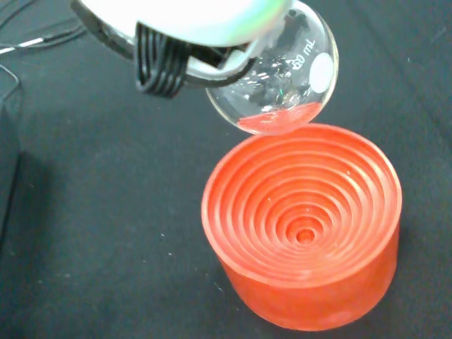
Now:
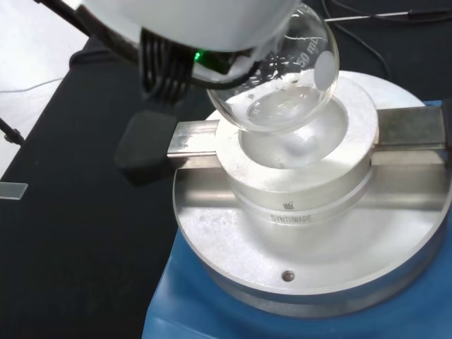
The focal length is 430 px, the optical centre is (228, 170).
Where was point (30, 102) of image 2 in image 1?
out of view
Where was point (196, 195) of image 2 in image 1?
out of view
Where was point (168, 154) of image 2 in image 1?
out of view
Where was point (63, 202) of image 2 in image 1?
out of view
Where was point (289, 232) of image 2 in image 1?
out of view
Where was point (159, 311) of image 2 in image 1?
out of view
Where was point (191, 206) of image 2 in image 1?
out of view
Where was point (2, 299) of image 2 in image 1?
out of view
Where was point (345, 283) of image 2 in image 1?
out of view
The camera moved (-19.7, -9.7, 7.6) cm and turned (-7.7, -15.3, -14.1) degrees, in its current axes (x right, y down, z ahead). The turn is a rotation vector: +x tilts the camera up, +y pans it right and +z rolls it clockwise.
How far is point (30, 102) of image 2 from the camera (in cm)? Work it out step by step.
Match in image 1: out of view, so can't triangulate
Estimated depth ≈ 154.3 cm
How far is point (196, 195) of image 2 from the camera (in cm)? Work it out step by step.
Match in image 1: out of view, so can't triangulate
Estimated depth ≈ 23.1 cm
